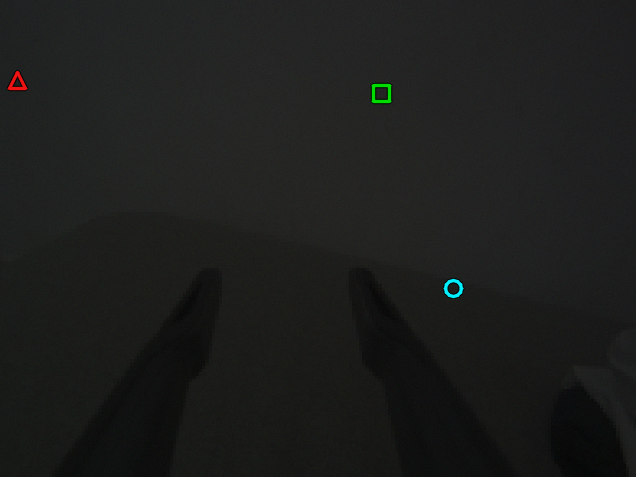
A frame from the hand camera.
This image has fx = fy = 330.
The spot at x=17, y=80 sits 55.5 centimeters from the camera.
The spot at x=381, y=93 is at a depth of 51.9 centimeters.
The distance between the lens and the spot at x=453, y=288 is 46.1 centimeters.
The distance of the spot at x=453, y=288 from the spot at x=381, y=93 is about 31.6 centimeters.
